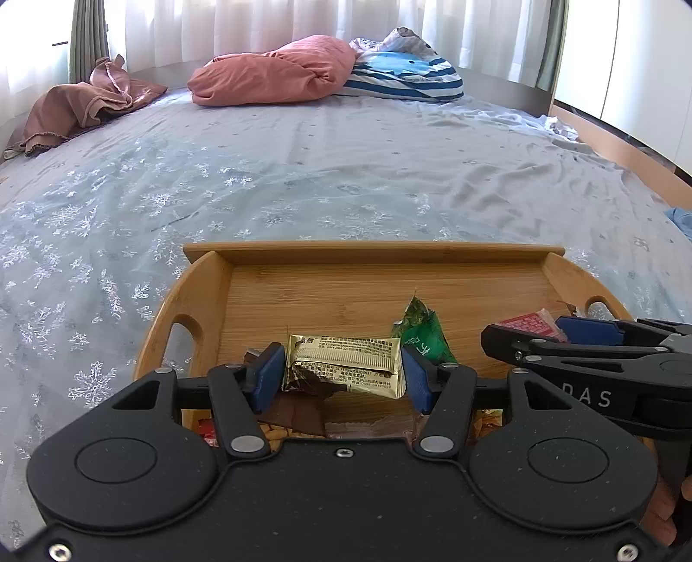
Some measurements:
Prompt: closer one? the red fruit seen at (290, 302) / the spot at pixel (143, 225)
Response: not in view

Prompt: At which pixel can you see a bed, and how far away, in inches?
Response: (346, 172), 16.5 inches

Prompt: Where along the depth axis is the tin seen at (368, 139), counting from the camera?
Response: can't see any tin

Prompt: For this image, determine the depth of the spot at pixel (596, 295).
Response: 9.0 inches

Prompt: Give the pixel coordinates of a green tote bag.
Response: not in view

